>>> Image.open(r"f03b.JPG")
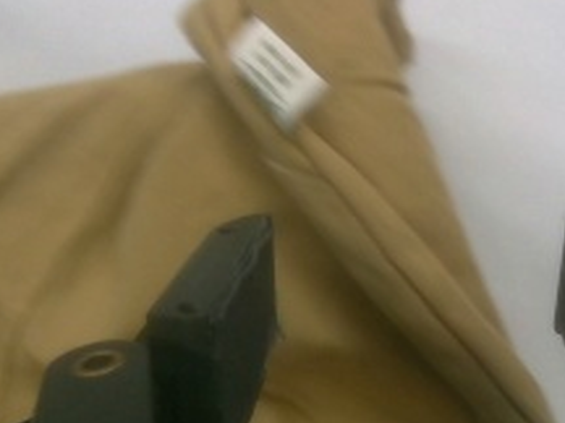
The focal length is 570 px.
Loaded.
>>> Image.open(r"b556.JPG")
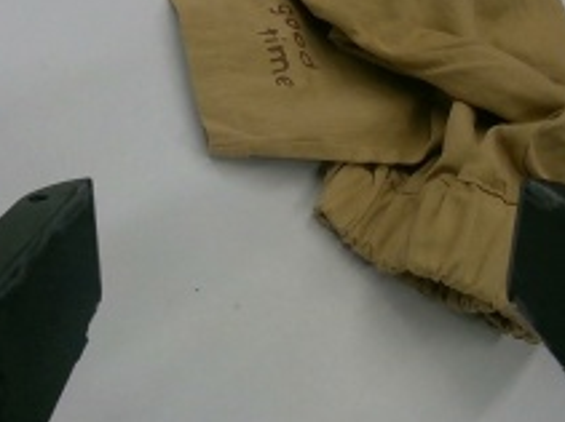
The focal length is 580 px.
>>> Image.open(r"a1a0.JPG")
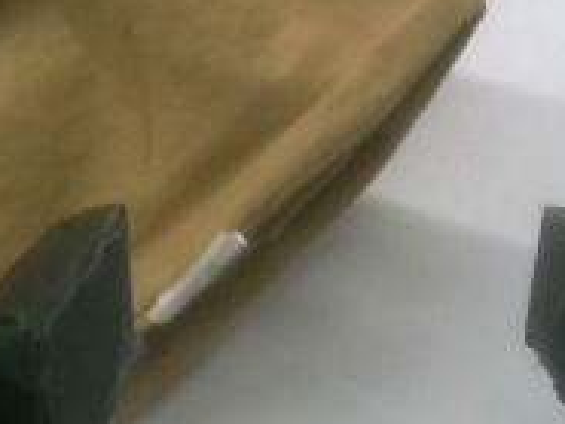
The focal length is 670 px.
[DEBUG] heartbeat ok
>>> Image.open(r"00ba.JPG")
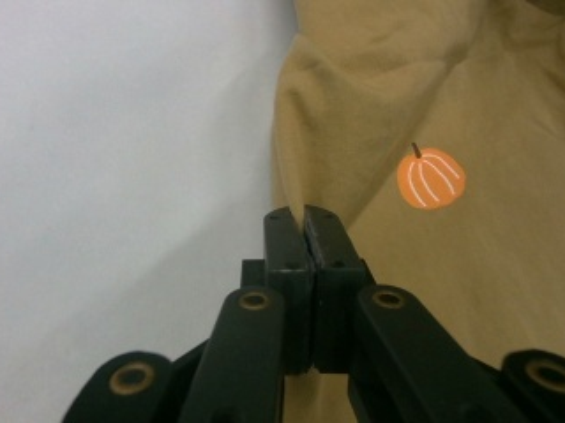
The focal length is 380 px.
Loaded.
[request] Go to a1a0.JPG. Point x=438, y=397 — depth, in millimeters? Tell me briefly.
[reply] Estimated at 197 mm.
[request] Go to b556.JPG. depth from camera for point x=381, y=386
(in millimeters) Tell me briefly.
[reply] Looks like 235 mm.
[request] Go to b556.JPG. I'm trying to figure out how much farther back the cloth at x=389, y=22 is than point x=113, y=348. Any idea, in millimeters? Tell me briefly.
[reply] About 69 mm further away.
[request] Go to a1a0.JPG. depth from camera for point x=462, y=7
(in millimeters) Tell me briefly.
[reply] 167 mm, roughly.
